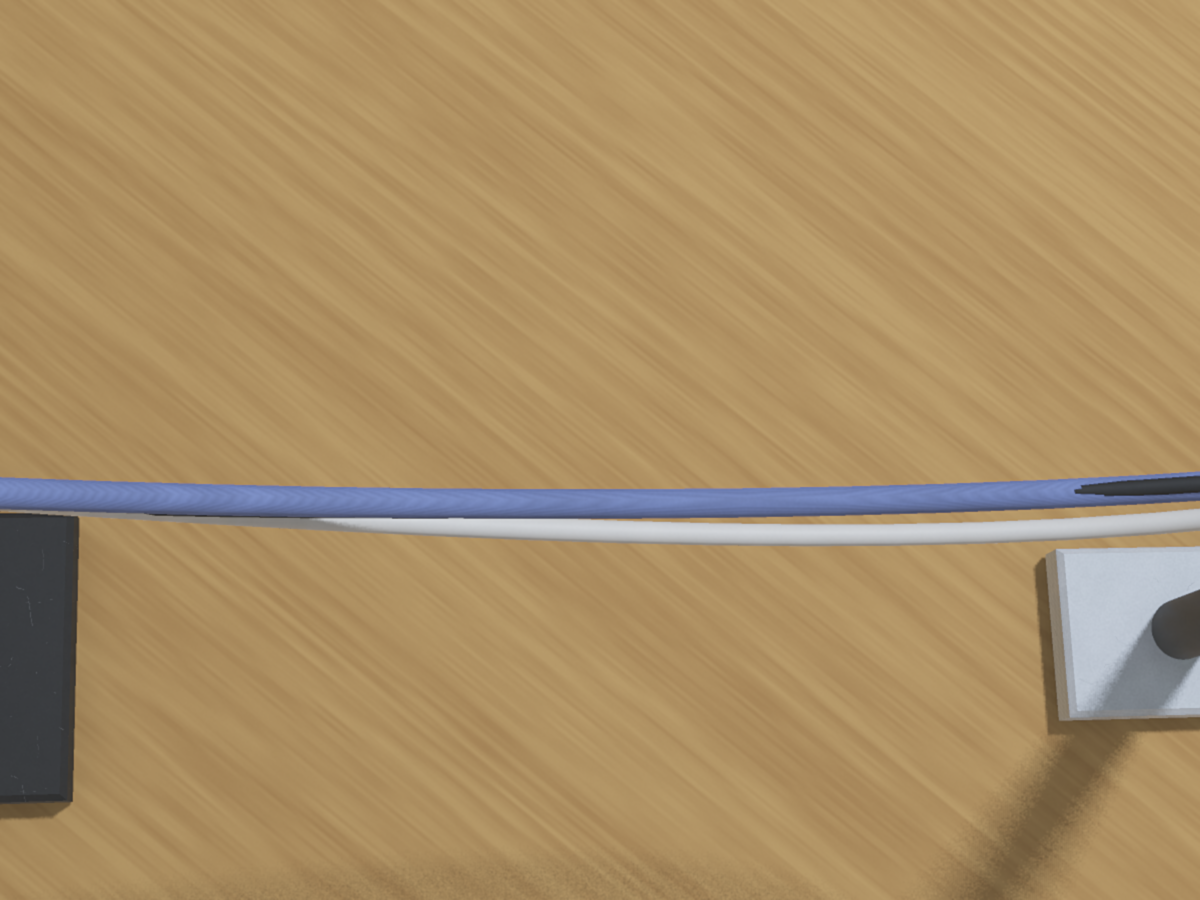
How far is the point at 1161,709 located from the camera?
645mm

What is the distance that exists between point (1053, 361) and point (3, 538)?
0.35m

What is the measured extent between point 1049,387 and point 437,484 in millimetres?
213

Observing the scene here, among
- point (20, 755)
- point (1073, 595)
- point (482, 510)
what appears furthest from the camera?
point (1073, 595)

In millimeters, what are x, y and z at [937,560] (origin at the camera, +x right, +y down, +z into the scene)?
(113, 37, 664)

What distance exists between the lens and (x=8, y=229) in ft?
2.16

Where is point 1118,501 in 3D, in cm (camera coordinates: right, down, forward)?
(10.6, 1.1, 40.6)

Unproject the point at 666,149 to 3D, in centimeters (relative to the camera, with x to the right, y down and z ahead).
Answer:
(2.3, -10.4, 68.6)

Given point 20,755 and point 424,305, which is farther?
point 424,305

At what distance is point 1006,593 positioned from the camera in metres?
0.66

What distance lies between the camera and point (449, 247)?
671mm

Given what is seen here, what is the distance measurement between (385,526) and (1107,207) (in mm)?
376

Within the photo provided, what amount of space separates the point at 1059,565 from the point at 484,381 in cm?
20.0

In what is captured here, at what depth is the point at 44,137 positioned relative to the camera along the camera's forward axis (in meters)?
0.67

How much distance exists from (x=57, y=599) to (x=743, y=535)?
0.882 feet

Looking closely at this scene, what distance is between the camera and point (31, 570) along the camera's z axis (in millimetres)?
620

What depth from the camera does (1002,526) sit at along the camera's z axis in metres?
0.45

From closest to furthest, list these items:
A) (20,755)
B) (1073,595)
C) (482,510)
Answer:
(482,510) < (20,755) < (1073,595)

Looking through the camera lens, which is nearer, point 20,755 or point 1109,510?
point 20,755

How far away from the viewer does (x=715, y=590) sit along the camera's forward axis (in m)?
0.65

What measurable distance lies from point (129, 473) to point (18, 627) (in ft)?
0.20

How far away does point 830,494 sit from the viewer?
0.41m
